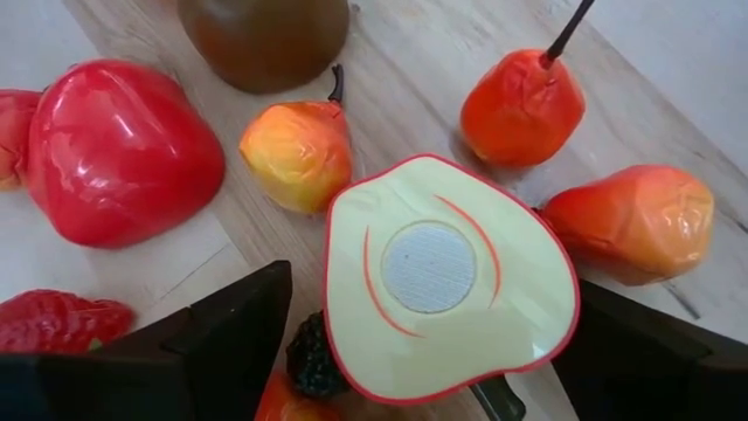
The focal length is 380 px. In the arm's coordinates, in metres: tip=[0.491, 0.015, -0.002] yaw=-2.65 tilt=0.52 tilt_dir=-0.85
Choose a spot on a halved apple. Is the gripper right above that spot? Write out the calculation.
Halved apple: pixel (452, 291)
Where the gripper would land: (412, 276)
Error right in the image ≈ 0.010 m
Error up in the image ≈ -0.003 m
Image right, in the arm's axes = (cos(yaw), sin(yaw)) = (cos(-2.65), sin(-2.65)) = (-0.882, -0.472)
Image up, in the arm's axes = (-sin(yaw), cos(yaw)) = (0.472, -0.882)
Move = error right * image right + error up * image up = 0.010 * (-0.882, -0.472) + (-0.003) * (0.472, -0.882) = (-0.010, -0.002) m
Goal = tip + move = (0.491, 0.015) + (-0.010, -0.002) = (0.481, 0.013) m
Length of the move = sqrt((-0.010)^2 + (-0.002)^2) = 0.010 m
Lined up (within 0.02 m)? 0.010 < 0.02, so yes
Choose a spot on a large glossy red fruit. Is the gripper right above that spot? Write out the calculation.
Large glossy red fruit: pixel (125, 168)
Where the gripper would land: (412, 276)
Error right in the image ≈ -0.080 m
Error up in the image ≈ 0.030 m
Image right, in the arm's axes = (cos(yaw), sin(yaw)) = (cos(-2.65), sin(-2.65)) = (-0.882, -0.472)
Image up, in the arm's axes = (-sin(yaw), cos(yaw)) = (0.472, -0.882)
Move = error right * image right + error up * image up = -0.080 * (-0.882, -0.472) + 0.030 * (0.472, -0.882) = (0.085, 0.011) m
Goal = tip + move = (0.491, 0.015) + (0.085, 0.011) = (0.576, 0.026) m
Length of the move = sqrt(0.085^2 + 0.011^2) = 0.086 m
Lined up (within 0.02 m)? 0.086 >= 0.02, so no
